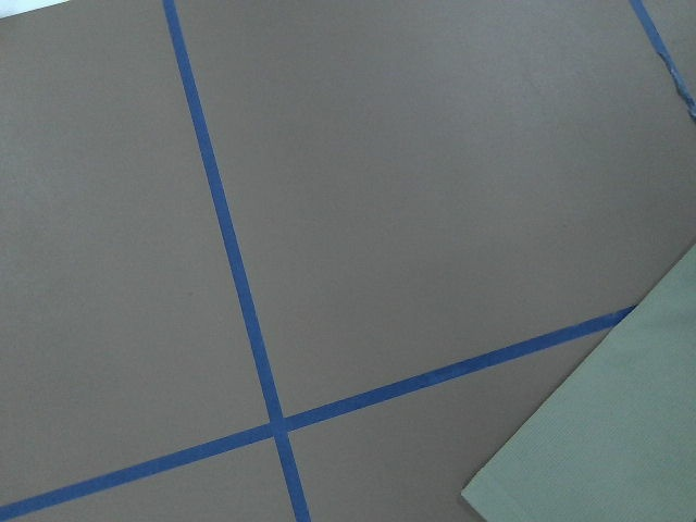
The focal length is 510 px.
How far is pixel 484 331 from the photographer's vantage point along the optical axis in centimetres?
38.1

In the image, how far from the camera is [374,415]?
14.43 inches

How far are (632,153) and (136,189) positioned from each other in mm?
402

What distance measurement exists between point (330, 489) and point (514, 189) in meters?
0.268

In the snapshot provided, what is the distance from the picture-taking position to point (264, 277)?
0.387 meters

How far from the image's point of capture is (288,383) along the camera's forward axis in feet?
1.216

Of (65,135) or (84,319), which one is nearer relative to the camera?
(84,319)

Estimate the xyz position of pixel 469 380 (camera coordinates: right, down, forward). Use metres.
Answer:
(0.089, 0.086, 0.373)

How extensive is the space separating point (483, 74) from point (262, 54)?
18.8cm

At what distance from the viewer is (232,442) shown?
36.1cm

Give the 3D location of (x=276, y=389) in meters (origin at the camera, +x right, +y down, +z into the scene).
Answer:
(-0.052, 0.092, 0.370)

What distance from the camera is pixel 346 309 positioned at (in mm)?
383

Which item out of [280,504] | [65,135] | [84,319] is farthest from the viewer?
[65,135]

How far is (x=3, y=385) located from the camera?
1.203 ft

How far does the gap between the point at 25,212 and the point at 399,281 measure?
0.297 meters

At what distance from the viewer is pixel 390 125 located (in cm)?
41.6

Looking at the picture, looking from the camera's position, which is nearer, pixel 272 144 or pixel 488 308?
pixel 488 308

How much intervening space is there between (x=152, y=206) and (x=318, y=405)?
0.201 metres

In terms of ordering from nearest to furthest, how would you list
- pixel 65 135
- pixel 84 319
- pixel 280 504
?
1. pixel 280 504
2. pixel 84 319
3. pixel 65 135

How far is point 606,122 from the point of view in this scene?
420 millimetres

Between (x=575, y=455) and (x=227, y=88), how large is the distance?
39.1 cm

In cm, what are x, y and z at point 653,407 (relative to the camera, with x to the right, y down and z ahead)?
(22.3, 10.5, 37.0)

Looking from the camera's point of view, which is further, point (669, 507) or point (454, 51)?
point (454, 51)
